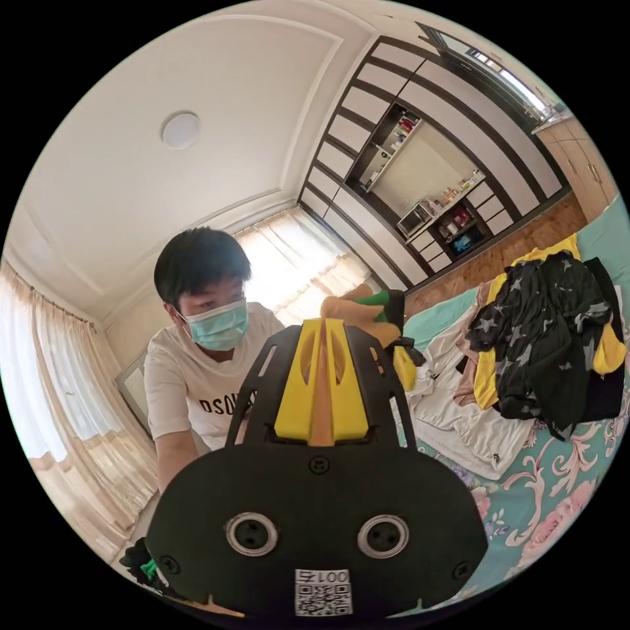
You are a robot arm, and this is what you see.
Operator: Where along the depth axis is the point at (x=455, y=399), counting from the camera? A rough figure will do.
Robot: about 39 centimeters
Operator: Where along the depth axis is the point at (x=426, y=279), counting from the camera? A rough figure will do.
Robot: about 271 centimeters
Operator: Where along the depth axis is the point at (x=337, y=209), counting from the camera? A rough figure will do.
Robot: about 295 centimeters
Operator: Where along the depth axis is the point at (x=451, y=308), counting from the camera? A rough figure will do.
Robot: about 74 centimeters
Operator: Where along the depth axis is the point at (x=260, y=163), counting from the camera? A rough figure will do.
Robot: about 207 centimeters
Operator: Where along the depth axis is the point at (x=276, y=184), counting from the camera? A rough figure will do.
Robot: about 271 centimeters
